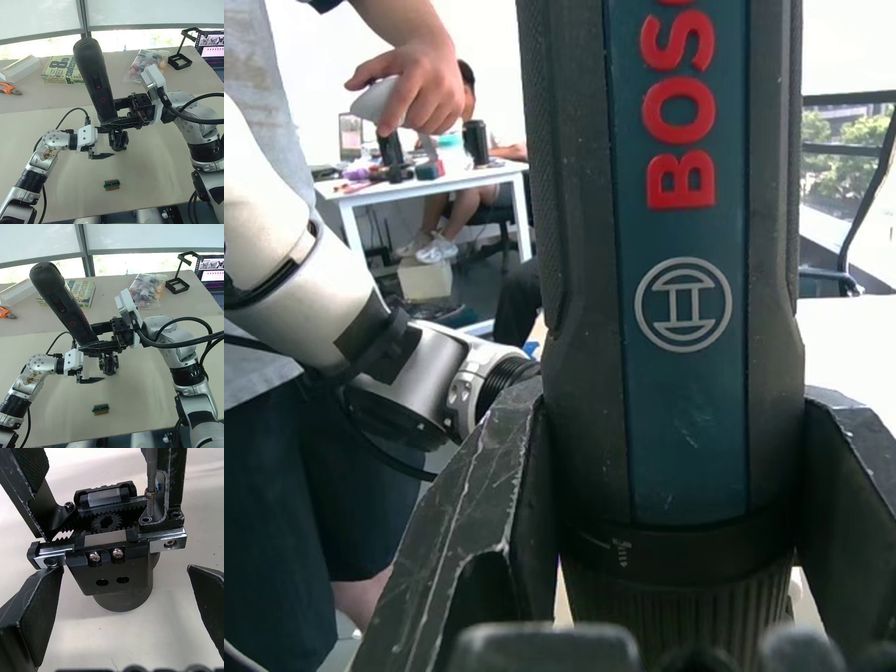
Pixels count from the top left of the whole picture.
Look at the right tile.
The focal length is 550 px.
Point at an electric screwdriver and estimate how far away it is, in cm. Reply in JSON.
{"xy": [665, 281], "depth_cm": 6.6}
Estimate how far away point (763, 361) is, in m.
0.07
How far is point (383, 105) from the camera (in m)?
0.51
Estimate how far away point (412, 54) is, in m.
0.51
